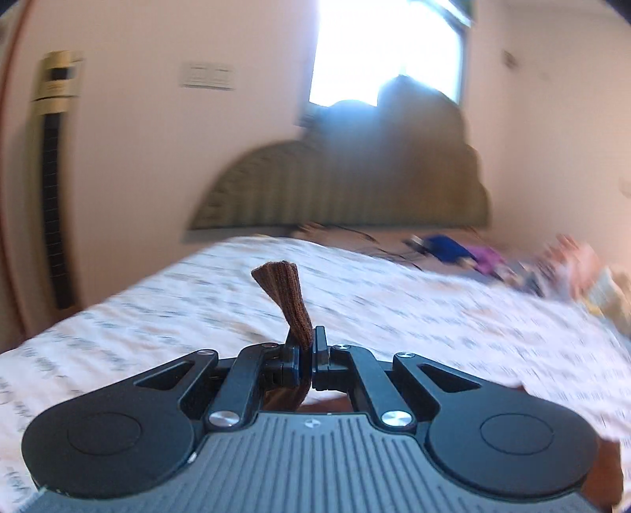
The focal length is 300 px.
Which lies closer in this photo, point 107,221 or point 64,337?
point 64,337

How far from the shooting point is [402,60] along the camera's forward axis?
1188 millimetres

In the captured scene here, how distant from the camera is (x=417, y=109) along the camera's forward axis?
1247mm

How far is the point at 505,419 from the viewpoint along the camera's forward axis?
0.168ft

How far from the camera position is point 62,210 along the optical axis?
549mm

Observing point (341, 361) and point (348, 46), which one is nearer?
point (341, 361)

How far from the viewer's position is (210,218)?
941 millimetres

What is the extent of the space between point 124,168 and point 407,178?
1236 millimetres

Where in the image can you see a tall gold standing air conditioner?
(55, 174)

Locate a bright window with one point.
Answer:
(389, 47)

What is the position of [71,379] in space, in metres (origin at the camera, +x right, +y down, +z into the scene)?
(-0.267, 0.129, 0.228)

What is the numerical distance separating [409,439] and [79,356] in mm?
373

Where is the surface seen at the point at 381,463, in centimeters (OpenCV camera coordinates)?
(1.4, 3.9, 4.7)

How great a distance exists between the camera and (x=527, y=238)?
181.3 centimetres

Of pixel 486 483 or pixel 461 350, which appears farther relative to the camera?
pixel 461 350

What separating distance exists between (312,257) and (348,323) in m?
0.238

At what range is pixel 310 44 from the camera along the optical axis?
0.929 m

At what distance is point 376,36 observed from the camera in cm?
107.0

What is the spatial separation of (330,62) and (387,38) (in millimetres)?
414
